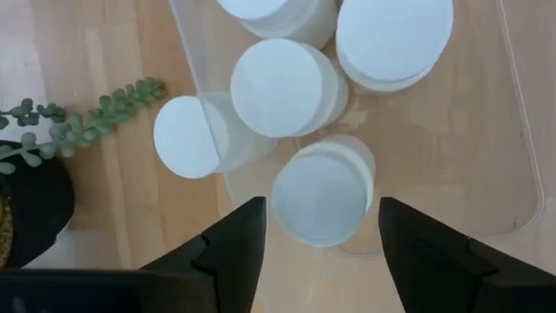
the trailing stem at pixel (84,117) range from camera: 23.0 cm
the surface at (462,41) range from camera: 15.5 cm
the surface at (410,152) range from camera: 17.0 cm
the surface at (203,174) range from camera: 13.1 cm
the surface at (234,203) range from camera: 20.3 cm
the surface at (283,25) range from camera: 12.0 cm
